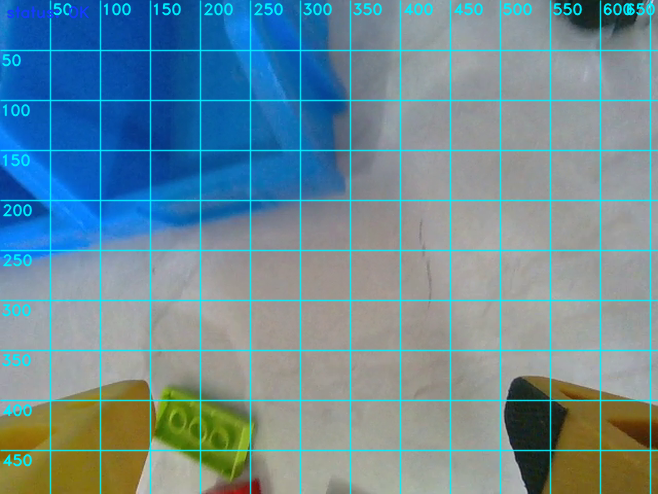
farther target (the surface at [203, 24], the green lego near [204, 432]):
the surface at [203, 24]
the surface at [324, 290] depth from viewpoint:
231 mm
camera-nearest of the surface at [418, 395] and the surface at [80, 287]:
the surface at [418, 395]
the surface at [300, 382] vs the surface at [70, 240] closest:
the surface at [300, 382]
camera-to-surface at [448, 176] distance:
214 mm
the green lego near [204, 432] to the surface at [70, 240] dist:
155 mm
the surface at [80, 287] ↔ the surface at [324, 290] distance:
208 mm
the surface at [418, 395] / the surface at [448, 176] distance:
114 mm
